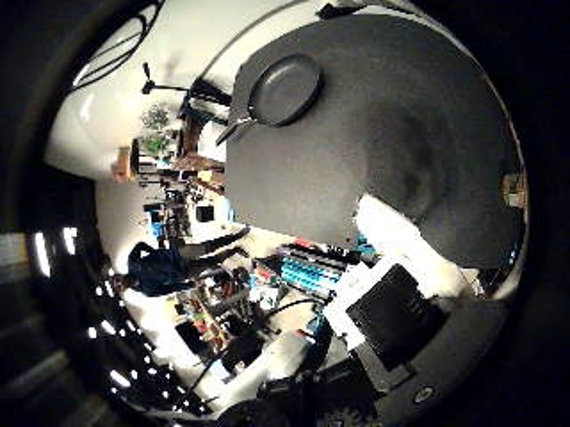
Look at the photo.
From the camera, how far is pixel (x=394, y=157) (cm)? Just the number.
22.2
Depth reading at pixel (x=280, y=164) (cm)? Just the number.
40.0
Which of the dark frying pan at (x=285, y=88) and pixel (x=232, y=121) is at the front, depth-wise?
dark frying pan at (x=285, y=88)
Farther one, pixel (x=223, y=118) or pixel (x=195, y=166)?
pixel (x=195, y=166)
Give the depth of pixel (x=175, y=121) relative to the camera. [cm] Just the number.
83.6
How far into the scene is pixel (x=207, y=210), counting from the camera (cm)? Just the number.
267.3
